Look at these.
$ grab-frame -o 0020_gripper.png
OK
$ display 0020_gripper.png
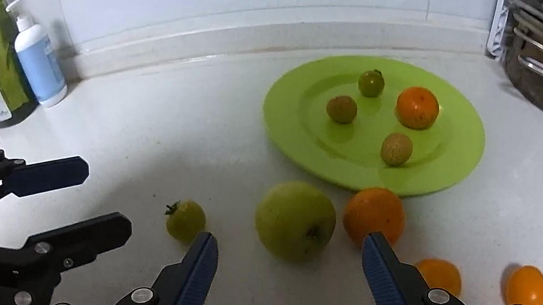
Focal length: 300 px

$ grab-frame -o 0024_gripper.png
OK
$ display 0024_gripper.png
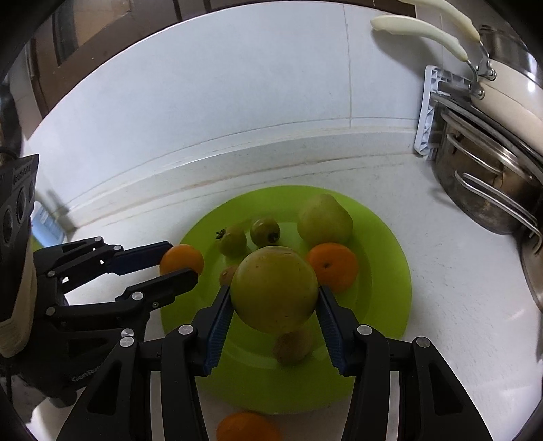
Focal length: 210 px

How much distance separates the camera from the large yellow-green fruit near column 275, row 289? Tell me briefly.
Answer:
Around 9.3 centimetres.
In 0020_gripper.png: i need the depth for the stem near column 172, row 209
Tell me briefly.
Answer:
19.4 centimetres, roughly.
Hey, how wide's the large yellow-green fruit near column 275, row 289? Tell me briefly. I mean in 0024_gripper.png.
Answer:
4.4 centimetres wide.
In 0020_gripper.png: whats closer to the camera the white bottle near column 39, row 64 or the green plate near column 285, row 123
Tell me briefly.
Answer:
The green plate is closer.
